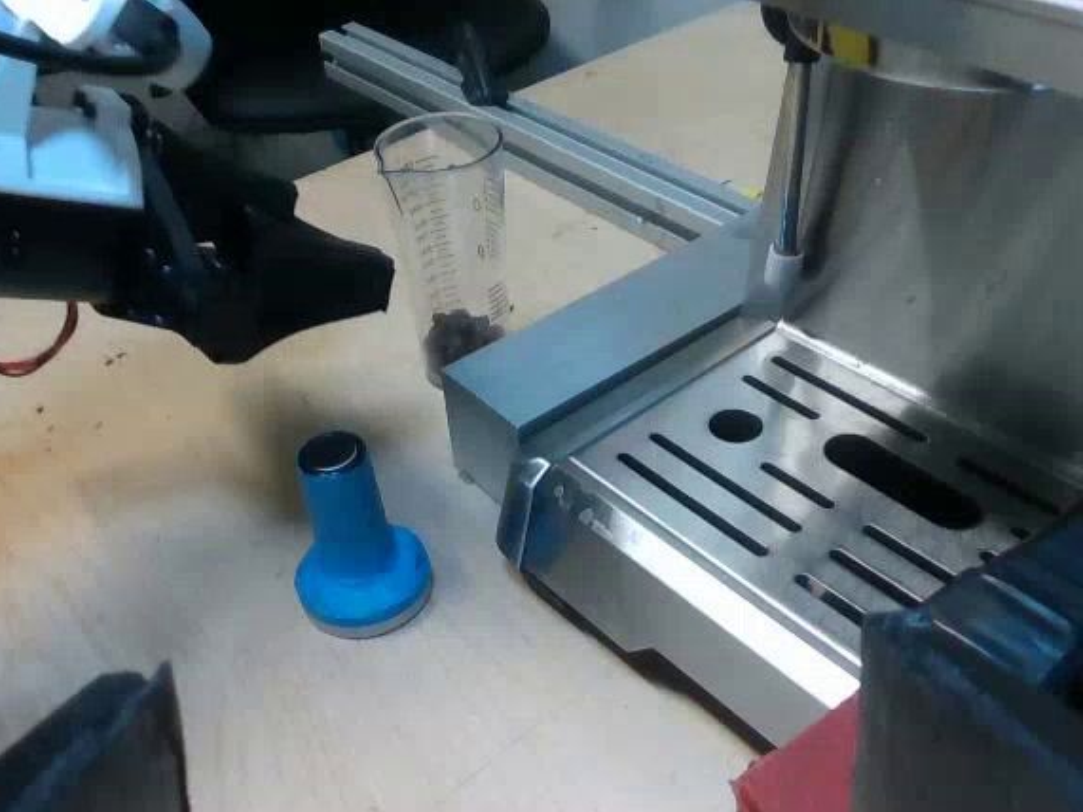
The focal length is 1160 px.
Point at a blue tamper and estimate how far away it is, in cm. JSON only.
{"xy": [365, 575], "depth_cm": 42.0}
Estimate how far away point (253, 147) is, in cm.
235.2
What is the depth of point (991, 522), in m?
0.363
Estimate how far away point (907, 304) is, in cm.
39.9
